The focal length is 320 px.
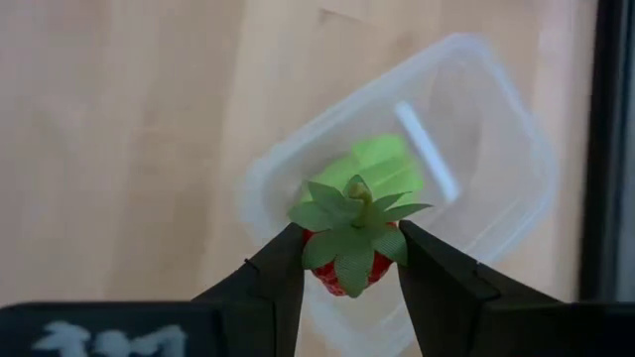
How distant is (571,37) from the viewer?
0.285m

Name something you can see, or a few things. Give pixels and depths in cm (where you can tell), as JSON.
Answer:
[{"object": "clear tupperware", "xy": [496, 213]}, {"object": "red strawberry", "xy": [347, 248], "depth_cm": 9.3}]

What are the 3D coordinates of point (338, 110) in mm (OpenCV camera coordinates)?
(14, -47, 217)

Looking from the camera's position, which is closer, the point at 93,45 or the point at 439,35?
the point at 93,45

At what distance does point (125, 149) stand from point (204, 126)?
1.77 inches

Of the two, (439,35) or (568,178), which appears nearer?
(439,35)

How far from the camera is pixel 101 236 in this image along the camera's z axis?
0.573ft

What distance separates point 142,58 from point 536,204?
306 millimetres

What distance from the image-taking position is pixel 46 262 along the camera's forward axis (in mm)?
167

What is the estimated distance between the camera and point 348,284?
0.297ft

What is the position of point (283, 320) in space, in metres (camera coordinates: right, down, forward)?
(-0.008, 0.030, 0.068)

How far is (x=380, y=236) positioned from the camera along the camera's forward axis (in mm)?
93

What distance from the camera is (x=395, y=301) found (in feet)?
0.723

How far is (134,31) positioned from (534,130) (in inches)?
11.88

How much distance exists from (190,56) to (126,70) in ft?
0.118

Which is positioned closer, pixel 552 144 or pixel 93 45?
pixel 93 45

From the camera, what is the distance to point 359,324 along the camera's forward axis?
21.3 cm

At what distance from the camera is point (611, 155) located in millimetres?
265
